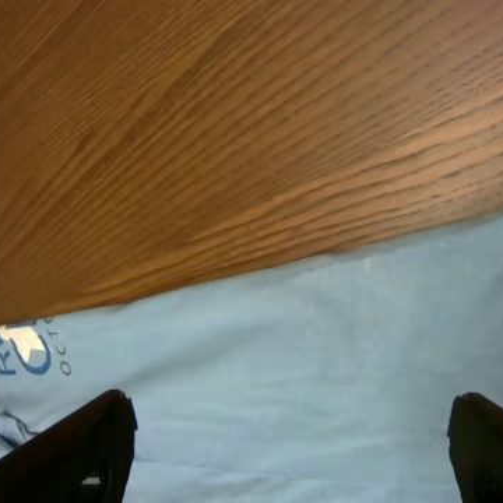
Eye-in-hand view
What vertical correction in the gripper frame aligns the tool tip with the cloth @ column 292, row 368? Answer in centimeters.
13.3 centimeters down

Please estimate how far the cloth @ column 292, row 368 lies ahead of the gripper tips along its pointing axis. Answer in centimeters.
17.9 centimeters

